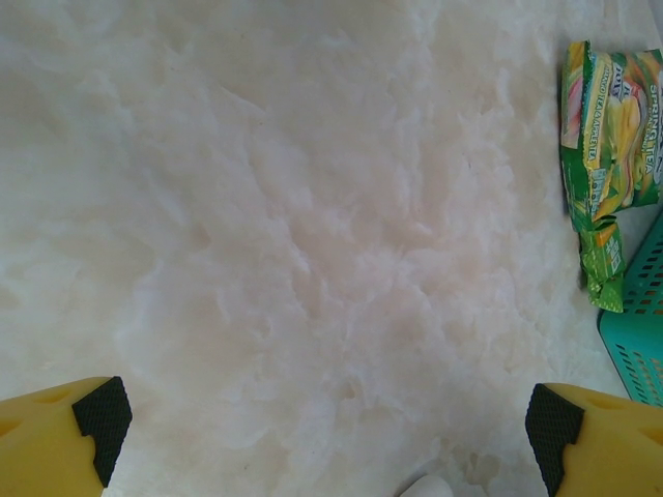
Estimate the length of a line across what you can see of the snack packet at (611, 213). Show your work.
Actual size: about 20.3 cm
Endpoints: (611, 53), (611, 311)
Apparent size = 311 - 53 = 258 px
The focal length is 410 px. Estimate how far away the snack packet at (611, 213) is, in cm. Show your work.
Depth = focal length * actual size / apparent size = 410 * 20.3 / 258 = 32.3 cm
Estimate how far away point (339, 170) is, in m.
0.22
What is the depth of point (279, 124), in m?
0.20
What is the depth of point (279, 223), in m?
0.21
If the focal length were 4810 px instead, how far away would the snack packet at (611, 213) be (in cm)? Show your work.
Depth = focal length * actual size / apparent size = 4810 * 20.3 / 258 = 378.5 cm
